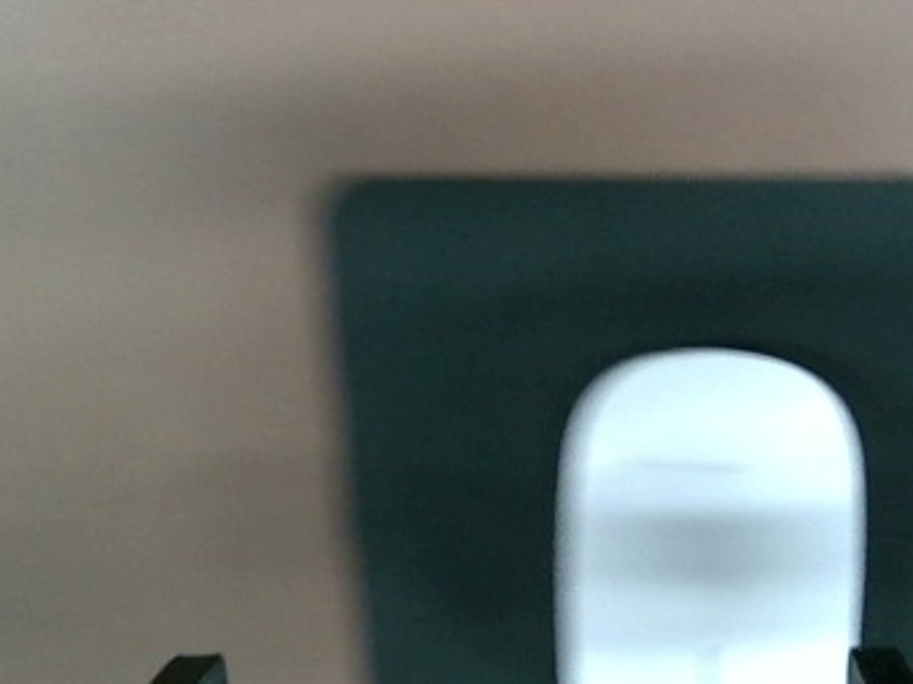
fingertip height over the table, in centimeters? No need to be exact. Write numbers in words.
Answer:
seven centimetres
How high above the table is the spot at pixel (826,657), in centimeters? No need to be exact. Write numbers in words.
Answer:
two centimetres
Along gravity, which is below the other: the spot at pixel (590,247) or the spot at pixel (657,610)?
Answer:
the spot at pixel (590,247)
